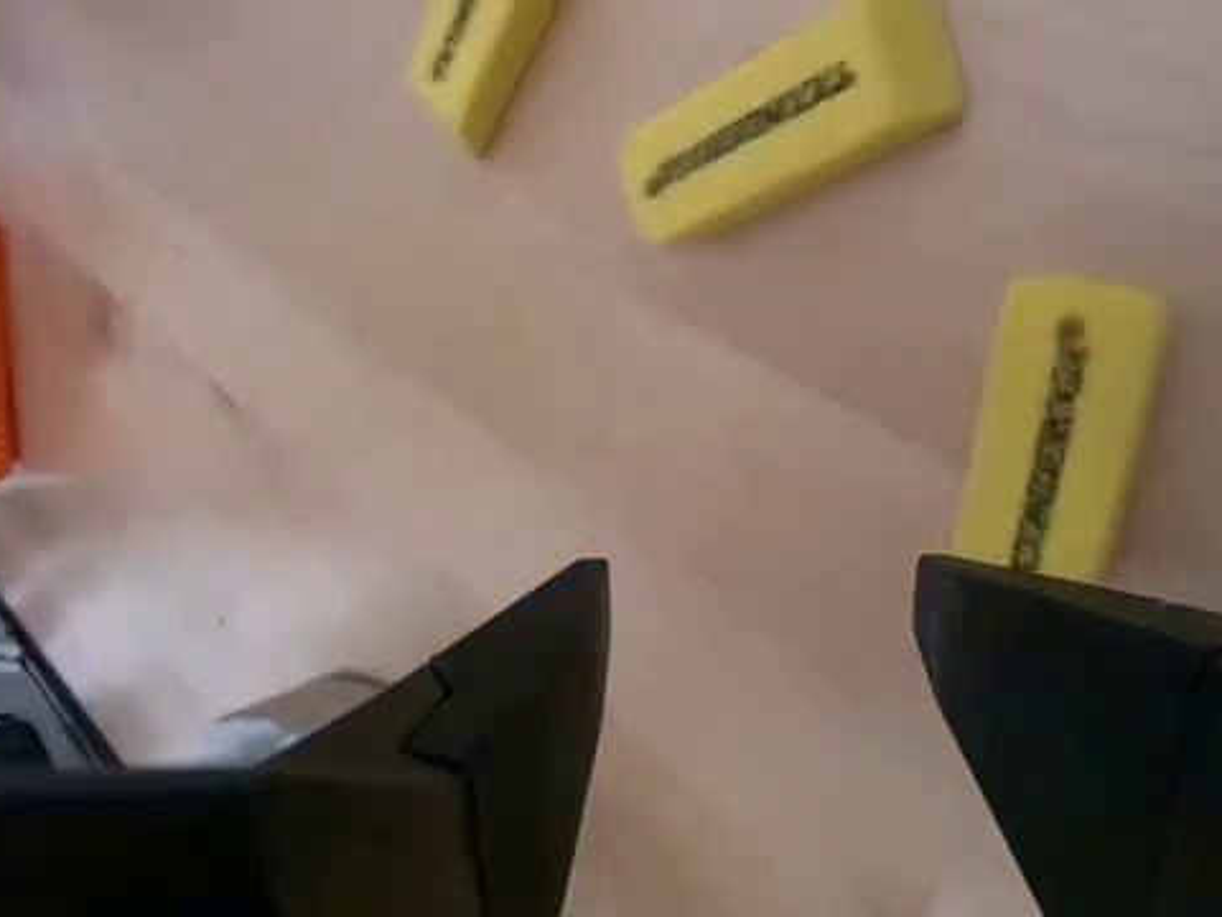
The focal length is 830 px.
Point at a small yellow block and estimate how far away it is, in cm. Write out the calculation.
Pixel: (854, 87)
Edge pixels: (761, 56), (822, 183)
Span in pixels = sqrt((822 - 761)^2 + (183 - 56)^2) = 141 px
Real span ≈ 2.2 cm
Distance = focal length * real span / span in pixels = 830 * 2.2 / 141 = 13.0 cm
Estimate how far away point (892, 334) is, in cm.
13.8
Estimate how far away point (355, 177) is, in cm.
21.1
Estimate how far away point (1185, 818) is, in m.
0.055
